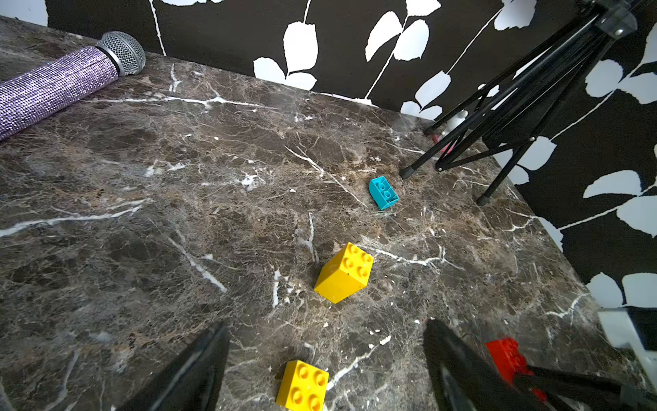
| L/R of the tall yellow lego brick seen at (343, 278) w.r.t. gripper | Right. |
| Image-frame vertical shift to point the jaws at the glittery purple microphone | Up. |
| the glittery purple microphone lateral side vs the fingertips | Left. |
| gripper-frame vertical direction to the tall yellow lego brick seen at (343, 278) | Down. |
